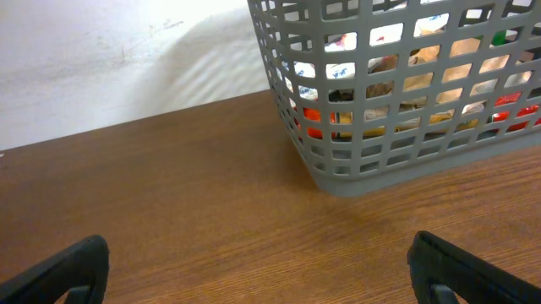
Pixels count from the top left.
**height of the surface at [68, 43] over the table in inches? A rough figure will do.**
It's 7 in up.

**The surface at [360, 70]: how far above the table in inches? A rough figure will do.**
It's 7 in up.

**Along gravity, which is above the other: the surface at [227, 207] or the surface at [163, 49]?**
The surface at [163, 49] is higher.

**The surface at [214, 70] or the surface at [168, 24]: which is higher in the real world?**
It's the surface at [168, 24].

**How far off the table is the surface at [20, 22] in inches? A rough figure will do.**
Its height is 9 in.

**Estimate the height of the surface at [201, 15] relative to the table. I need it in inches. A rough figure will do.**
It's 7 in up.

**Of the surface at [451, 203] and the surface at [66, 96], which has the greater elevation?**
It's the surface at [66, 96].

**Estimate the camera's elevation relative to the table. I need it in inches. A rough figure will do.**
The camera is at 10 in.

